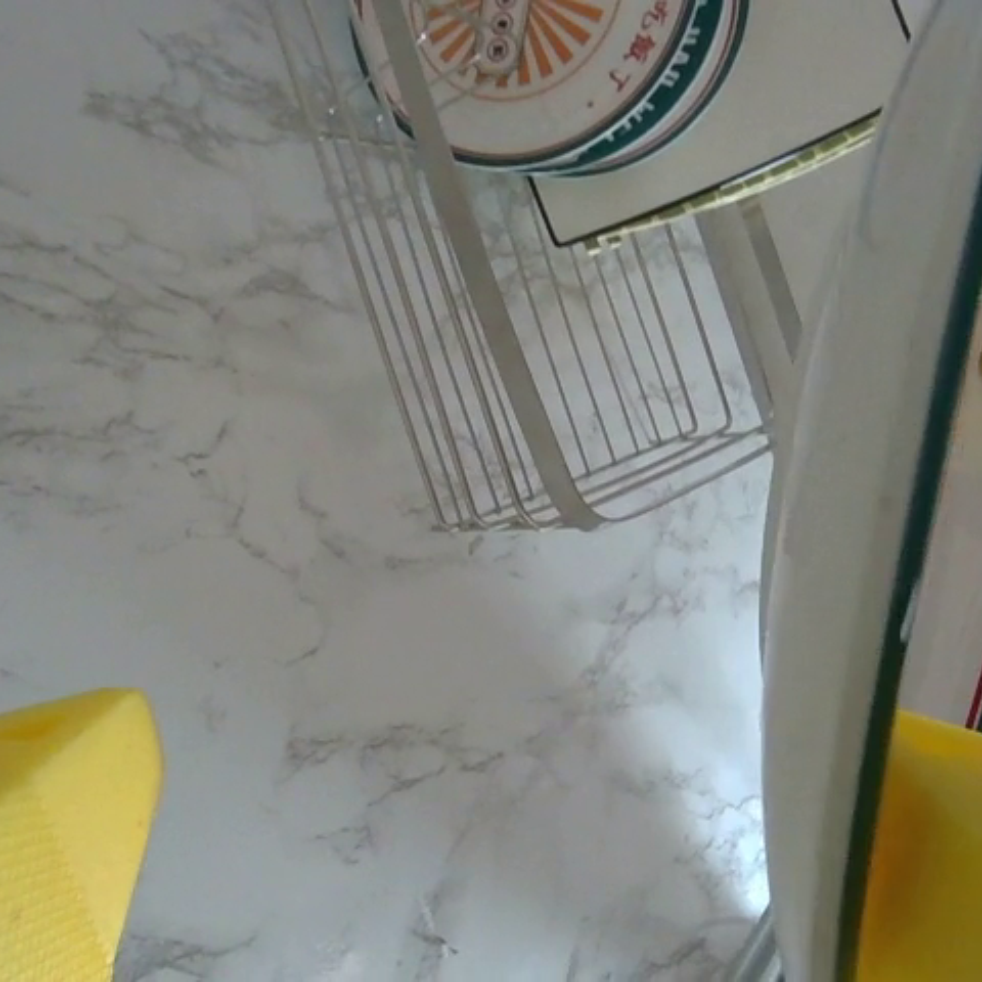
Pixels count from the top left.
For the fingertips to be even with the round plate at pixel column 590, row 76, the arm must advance 38.0 centimetres.
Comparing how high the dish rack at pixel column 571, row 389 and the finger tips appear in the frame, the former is higher.
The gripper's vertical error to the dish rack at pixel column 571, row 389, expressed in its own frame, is 12.9 centimetres down.
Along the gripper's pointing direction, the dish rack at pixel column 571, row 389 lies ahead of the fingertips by 41.7 centimetres.
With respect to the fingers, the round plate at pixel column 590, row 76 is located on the right.
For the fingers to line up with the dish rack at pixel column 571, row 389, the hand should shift 5.6 centimetres to the right.
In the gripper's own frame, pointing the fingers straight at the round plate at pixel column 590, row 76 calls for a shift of 5.1 centimetres to the right and 5.5 centimetres up.
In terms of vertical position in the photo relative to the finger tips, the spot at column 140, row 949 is further down.
